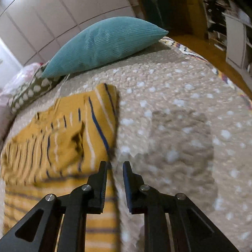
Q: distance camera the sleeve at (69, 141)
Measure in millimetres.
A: Approximately 177 millimetres
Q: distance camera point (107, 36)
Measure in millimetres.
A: Approximately 267 millimetres
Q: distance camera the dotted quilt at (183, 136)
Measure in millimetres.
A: Approximately 156 millimetres
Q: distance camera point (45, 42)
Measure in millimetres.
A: Approximately 1248 millimetres
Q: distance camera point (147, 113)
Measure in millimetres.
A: Approximately 199 millimetres
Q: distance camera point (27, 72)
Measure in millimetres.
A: Approximately 716 millimetres
